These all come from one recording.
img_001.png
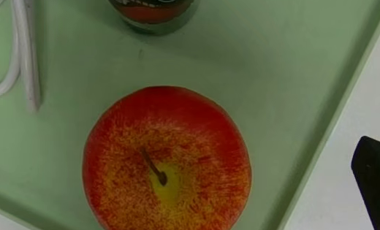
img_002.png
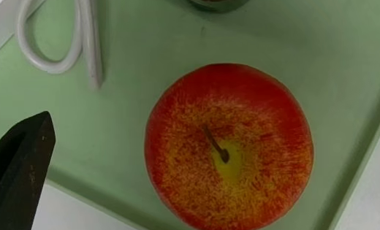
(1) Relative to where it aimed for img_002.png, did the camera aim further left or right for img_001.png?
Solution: right
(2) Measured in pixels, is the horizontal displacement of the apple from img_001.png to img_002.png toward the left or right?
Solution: right
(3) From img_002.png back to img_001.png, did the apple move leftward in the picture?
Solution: yes
